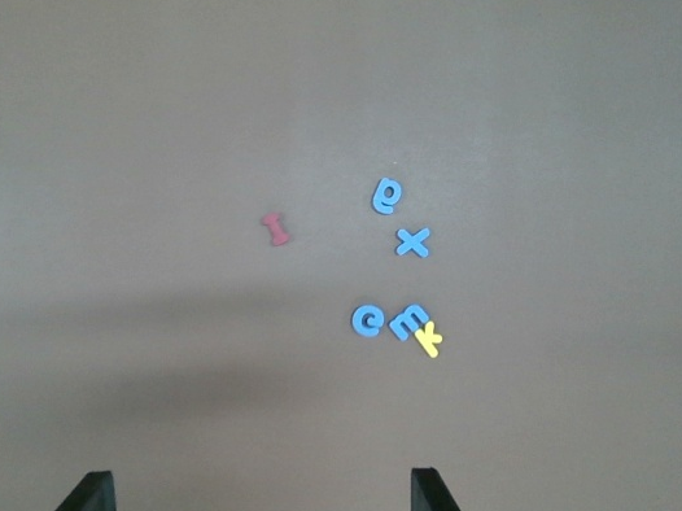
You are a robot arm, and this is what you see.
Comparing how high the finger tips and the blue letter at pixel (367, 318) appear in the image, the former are lower.
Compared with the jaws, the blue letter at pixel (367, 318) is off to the right.
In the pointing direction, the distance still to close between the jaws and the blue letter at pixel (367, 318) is 35.0 centimetres.
